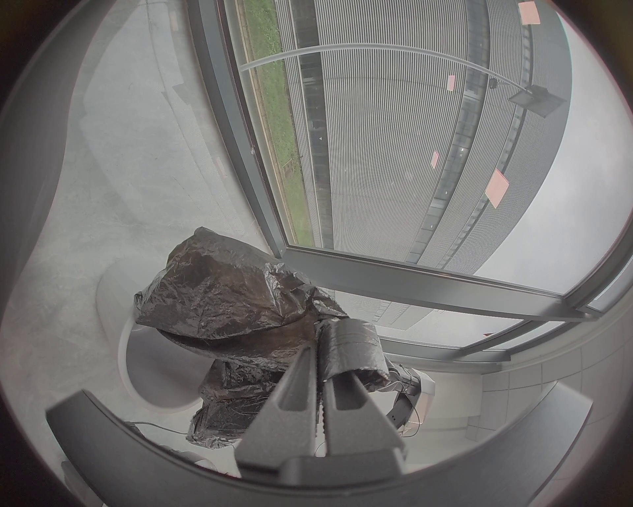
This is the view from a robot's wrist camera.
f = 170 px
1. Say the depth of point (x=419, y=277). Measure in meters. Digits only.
0.685
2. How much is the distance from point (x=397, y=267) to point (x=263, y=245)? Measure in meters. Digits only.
0.599
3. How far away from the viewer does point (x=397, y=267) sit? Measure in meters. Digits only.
0.731
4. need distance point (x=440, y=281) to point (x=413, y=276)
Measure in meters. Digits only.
0.139
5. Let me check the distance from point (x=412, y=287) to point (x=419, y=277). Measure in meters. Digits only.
0.062
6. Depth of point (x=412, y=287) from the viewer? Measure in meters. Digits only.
0.666
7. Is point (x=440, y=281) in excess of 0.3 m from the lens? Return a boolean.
true
